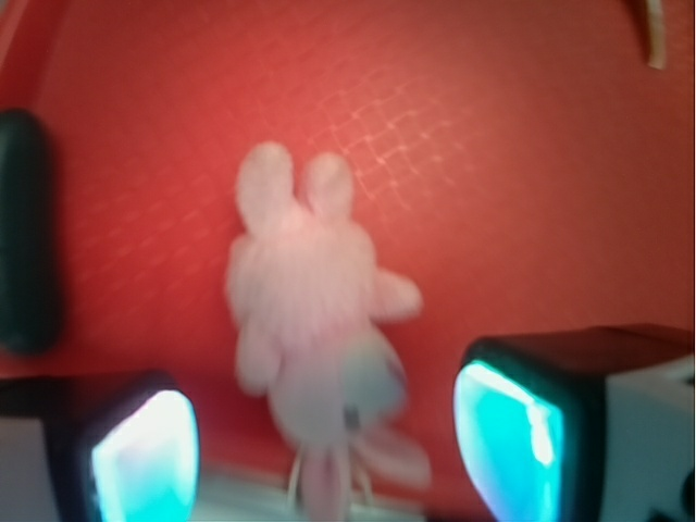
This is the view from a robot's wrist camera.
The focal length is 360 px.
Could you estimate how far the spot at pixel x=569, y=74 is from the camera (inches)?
4.5
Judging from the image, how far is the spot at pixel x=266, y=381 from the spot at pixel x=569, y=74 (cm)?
13.6
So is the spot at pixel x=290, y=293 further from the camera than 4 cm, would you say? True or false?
true
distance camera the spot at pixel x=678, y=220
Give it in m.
0.119
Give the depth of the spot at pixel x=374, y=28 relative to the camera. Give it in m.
0.109
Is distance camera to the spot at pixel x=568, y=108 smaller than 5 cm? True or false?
false
